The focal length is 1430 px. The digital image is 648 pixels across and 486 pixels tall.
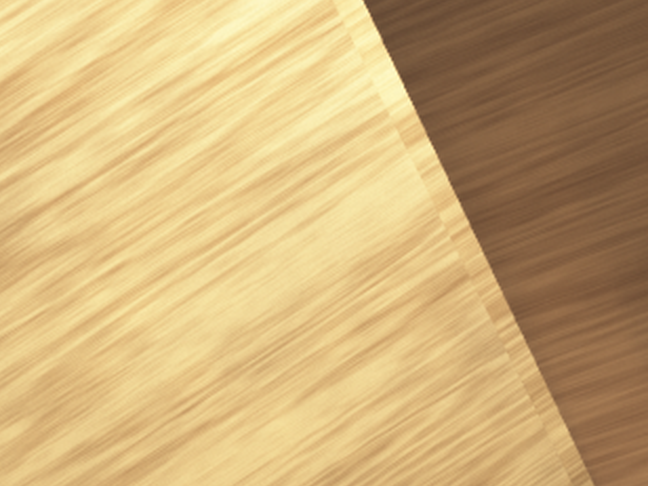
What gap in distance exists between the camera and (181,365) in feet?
1.519

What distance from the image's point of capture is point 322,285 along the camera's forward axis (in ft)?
1.538

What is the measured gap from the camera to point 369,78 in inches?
16.98

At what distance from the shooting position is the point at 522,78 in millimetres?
916

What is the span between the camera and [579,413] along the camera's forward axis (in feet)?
2.386
